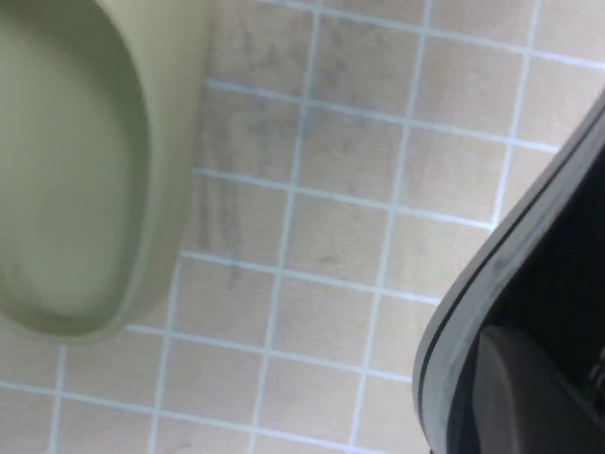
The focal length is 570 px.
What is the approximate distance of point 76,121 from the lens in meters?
0.247

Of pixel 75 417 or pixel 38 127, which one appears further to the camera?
pixel 75 417

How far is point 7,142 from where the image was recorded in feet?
0.784

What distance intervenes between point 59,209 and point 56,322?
0.051 m

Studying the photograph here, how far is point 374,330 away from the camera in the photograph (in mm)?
278

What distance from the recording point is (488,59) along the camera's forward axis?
0.872 ft

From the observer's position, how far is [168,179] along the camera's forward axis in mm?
234

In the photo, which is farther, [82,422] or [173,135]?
[82,422]

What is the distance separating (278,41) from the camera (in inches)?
10.33

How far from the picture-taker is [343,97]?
266mm

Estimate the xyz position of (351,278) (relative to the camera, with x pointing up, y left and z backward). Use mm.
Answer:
(-25, -24, -276)

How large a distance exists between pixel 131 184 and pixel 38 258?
54 millimetres

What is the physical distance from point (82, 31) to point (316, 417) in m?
0.208

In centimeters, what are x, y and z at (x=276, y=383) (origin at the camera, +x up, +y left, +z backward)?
(-7.7, 1.3, -28.1)

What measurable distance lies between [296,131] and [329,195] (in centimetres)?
3.4

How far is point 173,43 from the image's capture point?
0.718 ft
